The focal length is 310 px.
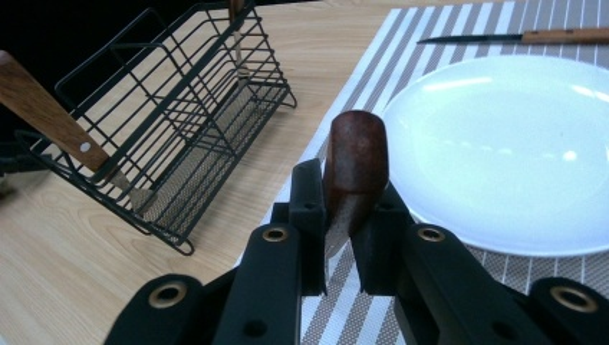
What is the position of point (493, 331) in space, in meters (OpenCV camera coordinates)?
(0.028, 0.024, 0.046)

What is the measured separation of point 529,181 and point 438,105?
10.6cm

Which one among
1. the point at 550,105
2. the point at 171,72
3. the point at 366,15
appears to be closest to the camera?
the point at 550,105

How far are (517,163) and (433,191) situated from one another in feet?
0.225

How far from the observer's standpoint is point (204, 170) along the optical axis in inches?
13.64

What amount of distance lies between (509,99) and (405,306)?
277 mm

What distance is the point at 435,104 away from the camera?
0.300 metres

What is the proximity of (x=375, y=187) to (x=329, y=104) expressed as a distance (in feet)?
0.985

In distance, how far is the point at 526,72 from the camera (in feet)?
0.923

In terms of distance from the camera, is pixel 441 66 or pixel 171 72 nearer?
pixel 441 66

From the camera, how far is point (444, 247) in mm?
66

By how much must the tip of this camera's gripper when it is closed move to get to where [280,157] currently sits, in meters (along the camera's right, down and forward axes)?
(-0.033, -0.022, 0.218)

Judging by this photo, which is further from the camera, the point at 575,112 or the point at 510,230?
the point at 575,112

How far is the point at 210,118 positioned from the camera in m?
0.267

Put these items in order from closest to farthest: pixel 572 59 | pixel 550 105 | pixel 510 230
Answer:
pixel 510 230
pixel 550 105
pixel 572 59

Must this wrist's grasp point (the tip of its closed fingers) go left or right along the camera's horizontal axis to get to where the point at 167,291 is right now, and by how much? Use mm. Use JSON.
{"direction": "left", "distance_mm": 34}

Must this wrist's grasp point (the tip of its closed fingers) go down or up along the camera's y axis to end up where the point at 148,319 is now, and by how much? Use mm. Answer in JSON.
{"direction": "down", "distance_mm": 17}

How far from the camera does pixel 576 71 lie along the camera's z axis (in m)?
0.261

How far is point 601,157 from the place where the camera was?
0.735ft

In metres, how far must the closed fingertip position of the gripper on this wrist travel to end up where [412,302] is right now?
0.049

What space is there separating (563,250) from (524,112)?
133 millimetres

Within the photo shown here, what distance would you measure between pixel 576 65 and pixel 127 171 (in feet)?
1.532

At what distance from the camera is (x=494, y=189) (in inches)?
9.21

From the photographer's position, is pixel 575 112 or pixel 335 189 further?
pixel 575 112

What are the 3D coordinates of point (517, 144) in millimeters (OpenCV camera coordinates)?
(173, -22, 251)

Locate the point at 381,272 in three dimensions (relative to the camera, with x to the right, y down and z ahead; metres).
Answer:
(0.020, 0.026, 0.081)

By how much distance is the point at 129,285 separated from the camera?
0.942 ft
